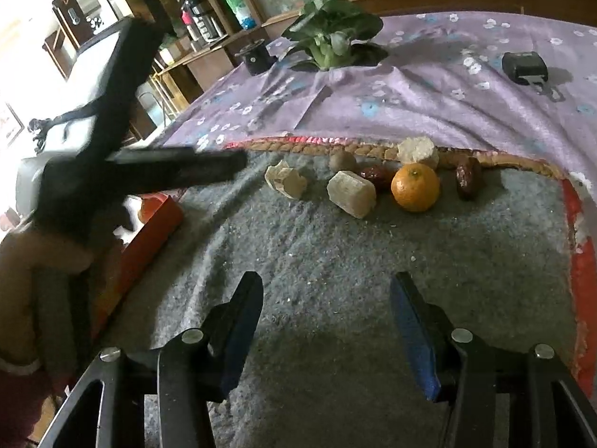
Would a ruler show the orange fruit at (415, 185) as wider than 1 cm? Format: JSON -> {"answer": true}
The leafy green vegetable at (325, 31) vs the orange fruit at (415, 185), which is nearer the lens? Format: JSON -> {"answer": "orange fruit"}
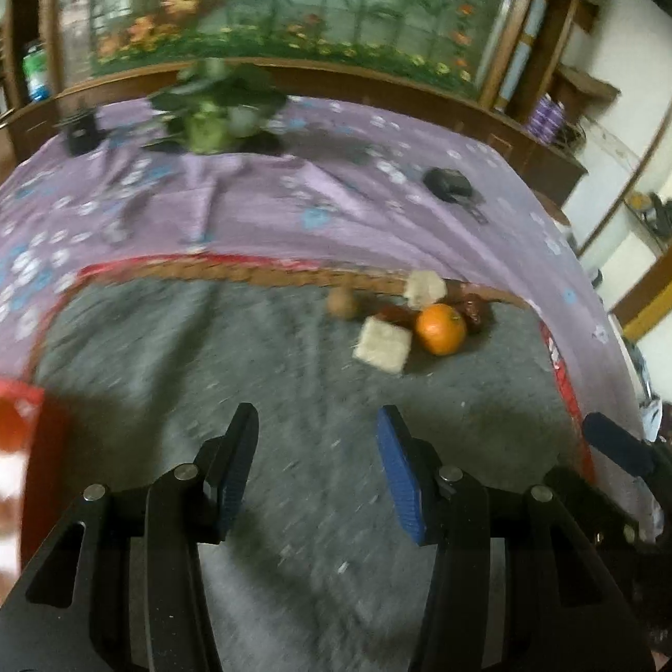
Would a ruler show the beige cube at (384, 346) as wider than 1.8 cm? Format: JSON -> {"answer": true}
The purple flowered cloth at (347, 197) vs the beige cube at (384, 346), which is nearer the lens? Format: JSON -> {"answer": "beige cube"}
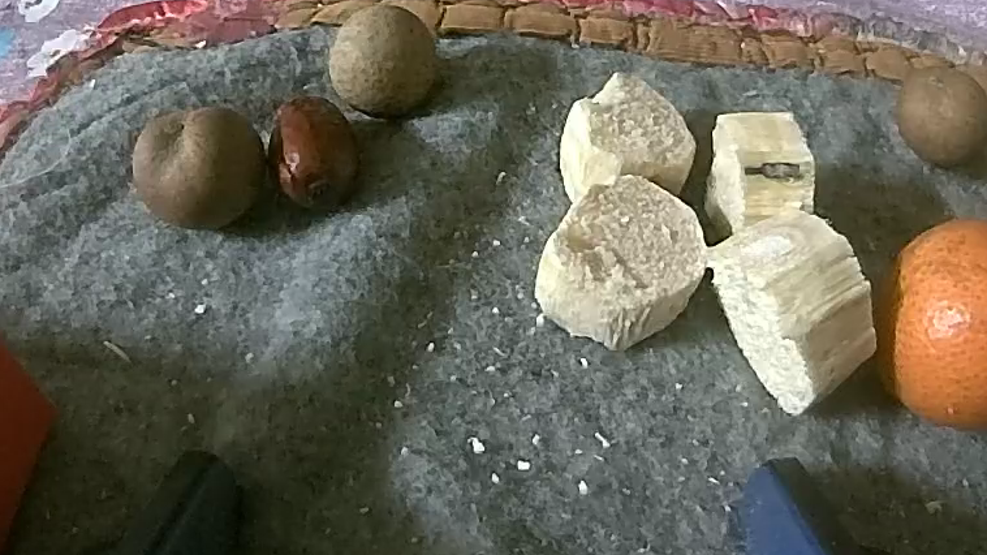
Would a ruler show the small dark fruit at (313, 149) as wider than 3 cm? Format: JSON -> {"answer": false}
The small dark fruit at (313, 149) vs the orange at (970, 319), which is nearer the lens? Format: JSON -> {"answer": "orange"}
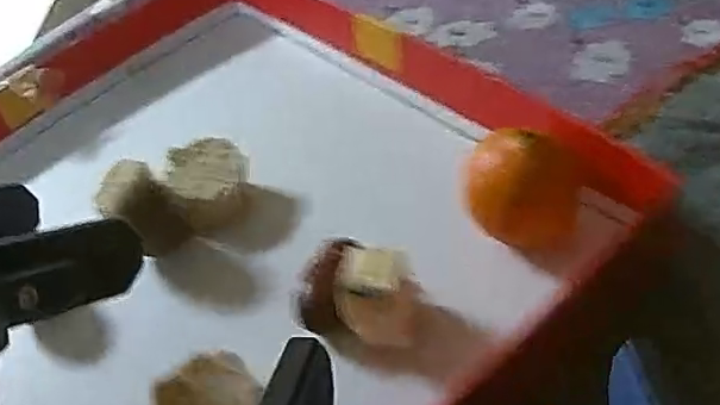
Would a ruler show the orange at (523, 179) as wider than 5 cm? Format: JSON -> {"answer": false}
